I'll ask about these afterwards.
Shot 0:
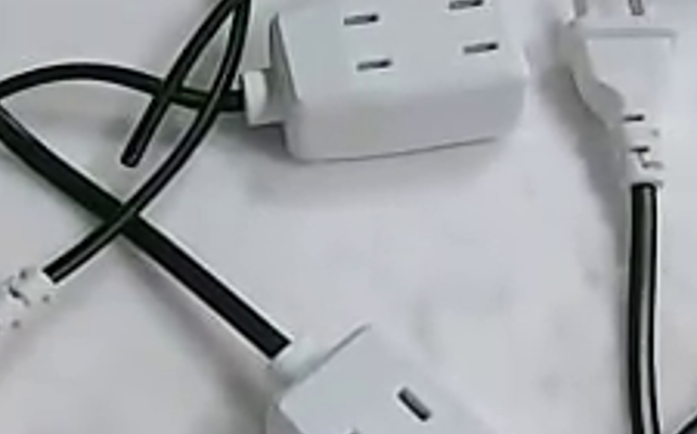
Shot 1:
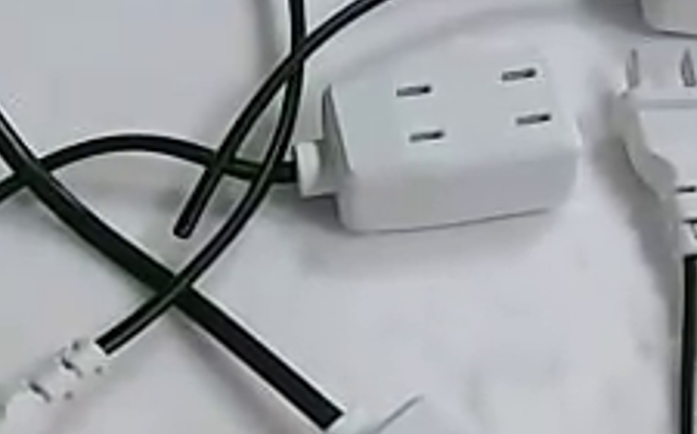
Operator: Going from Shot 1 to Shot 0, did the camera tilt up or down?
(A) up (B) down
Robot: B
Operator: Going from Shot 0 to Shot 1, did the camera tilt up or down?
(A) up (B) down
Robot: A
